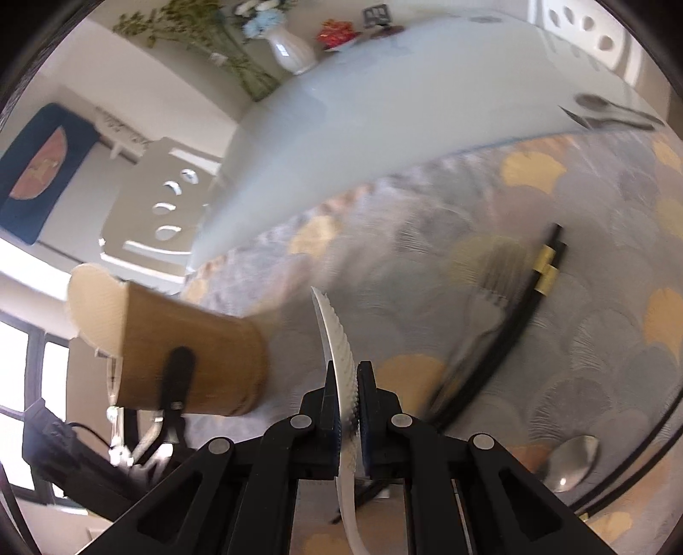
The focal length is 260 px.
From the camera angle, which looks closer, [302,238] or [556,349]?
[556,349]

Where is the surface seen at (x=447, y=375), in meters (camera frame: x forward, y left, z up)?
(0.143, -0.061, -0.042)

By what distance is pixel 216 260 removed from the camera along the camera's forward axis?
0.306m

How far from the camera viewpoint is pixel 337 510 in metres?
0.145

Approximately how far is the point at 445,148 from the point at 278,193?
20.3 centimetres

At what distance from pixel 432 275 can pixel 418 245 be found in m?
0.025

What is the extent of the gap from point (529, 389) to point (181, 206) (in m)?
0.659

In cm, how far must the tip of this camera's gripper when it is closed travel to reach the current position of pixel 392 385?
4.4

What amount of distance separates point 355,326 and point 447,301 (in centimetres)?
6.5

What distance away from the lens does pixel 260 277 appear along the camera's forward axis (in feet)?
0.817

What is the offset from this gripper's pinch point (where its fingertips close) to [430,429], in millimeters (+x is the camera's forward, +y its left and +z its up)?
(-56, -27, -3)

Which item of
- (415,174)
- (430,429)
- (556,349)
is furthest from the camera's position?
(415,174)

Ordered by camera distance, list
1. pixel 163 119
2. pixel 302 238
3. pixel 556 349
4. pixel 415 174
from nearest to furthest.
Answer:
1. pixel 556 349
2. pixel 415 174
3. pixel 302 238
4. pixel 163 119

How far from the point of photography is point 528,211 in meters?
0.140

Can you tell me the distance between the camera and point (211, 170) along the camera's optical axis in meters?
0.558

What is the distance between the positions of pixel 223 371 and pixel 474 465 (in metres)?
0.174

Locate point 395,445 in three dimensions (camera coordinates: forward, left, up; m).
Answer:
(0.072, -0.016, -0.044)

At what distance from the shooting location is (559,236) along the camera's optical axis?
0.126 m

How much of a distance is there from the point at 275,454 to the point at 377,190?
8.12 inches

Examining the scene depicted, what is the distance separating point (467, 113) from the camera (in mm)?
197

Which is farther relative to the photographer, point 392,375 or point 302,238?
point 302,238

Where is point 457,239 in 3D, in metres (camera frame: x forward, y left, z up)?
(0.163, -0.077, 0.044)

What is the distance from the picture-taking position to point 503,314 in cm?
13.6

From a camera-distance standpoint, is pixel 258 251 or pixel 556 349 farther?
pixel 258 251

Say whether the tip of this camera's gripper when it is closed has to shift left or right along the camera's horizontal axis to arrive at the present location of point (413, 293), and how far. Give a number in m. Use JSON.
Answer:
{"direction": "right", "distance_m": 0.045}

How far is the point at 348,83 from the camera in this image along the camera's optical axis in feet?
1.104

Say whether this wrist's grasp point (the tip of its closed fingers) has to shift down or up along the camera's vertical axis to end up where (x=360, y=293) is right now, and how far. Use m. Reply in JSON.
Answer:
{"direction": "up", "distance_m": 0.044}
